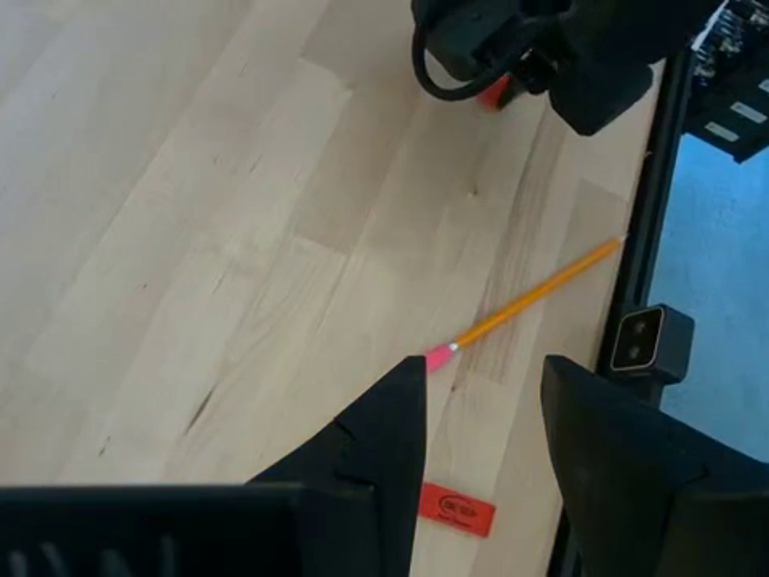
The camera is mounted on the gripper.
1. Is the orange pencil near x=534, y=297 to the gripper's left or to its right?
right
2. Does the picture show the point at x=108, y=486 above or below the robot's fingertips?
below
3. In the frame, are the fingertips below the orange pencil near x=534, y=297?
yes
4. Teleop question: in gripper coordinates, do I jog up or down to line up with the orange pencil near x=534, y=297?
down
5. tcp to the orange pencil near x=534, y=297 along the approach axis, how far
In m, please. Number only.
0.252
